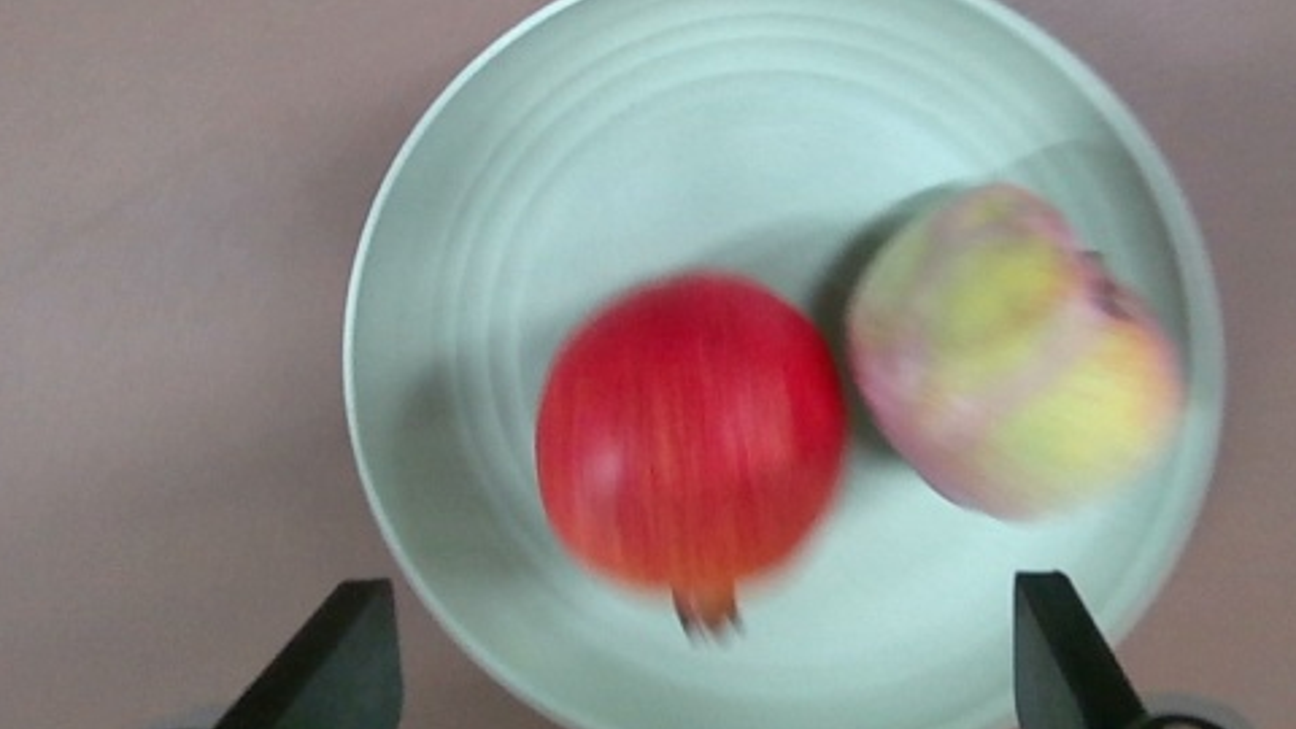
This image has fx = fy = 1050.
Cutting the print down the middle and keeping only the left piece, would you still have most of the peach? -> no
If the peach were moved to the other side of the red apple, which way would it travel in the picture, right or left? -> left
